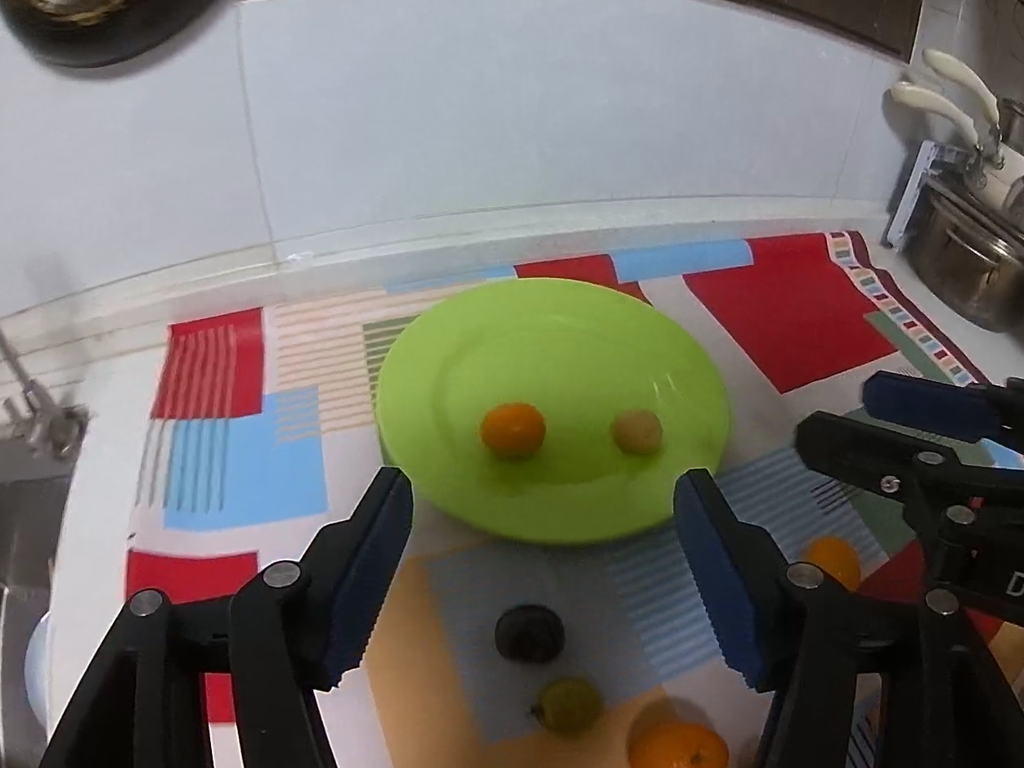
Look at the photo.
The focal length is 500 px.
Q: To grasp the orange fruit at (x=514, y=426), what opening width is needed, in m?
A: about 0.035 m
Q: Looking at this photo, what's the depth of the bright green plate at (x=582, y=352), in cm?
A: about 34.8 cm
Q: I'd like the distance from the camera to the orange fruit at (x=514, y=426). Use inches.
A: about 10.5 in
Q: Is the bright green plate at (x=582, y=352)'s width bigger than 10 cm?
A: yes
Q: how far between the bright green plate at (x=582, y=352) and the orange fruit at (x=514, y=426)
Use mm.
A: about 100 mm
